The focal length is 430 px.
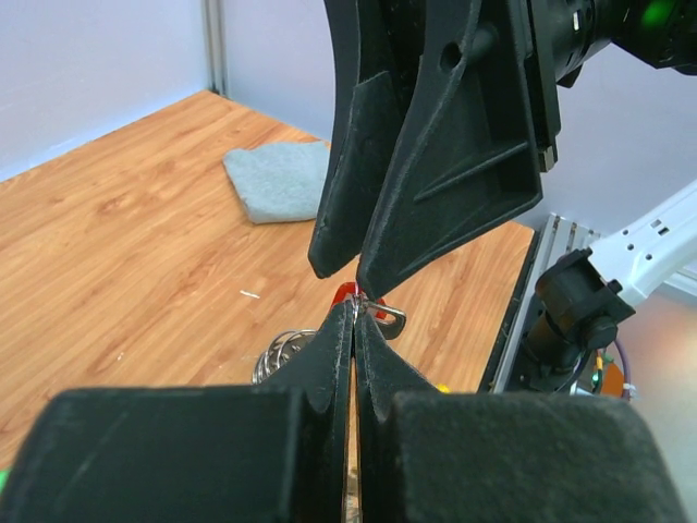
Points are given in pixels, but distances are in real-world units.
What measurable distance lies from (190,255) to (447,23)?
499 mm

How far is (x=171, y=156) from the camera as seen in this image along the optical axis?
0.702m

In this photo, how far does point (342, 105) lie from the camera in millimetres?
172

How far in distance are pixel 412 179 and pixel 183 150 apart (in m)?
0.675

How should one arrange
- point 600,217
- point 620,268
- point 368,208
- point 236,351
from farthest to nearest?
1. point 600,217
2. point 236,351
3. point 620,268
4. point 368,208

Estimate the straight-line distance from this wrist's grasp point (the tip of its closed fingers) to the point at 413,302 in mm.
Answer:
424

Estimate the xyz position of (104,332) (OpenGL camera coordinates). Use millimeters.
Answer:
(-277, -74, -464)

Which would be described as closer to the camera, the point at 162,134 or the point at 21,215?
the point at 21,215

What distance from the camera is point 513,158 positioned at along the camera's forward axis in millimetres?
156

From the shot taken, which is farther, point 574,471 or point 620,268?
point 620,268

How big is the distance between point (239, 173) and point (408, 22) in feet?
1.805

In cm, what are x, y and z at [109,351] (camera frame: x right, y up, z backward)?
(-26.3, -9.2, -45.1)

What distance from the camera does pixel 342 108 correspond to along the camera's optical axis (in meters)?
0.172

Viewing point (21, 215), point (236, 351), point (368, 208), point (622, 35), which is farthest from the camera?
point (21, 215)

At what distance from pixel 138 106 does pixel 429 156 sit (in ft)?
2.598

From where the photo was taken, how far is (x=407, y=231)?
0.472ft

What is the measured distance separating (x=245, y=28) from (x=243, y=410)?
3.046 feet

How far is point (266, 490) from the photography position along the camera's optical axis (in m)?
0.031

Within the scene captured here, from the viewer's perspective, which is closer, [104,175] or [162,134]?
[104,175]

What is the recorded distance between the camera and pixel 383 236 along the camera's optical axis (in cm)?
13.9

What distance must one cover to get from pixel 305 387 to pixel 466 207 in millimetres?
104

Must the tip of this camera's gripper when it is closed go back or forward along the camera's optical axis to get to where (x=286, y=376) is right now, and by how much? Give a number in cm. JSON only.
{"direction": "back", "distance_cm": 6.4}

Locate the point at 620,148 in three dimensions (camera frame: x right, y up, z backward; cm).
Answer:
(40.6, 17.9, -64.5)

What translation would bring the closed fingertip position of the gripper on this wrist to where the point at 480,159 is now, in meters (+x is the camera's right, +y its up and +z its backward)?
(0.046, 0.057, -0.004)

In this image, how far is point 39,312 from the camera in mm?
470

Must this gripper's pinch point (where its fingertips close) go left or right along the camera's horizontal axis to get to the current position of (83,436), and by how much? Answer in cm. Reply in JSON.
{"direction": "left", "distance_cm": 2.0}

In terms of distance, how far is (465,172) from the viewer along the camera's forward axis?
0.492 feet
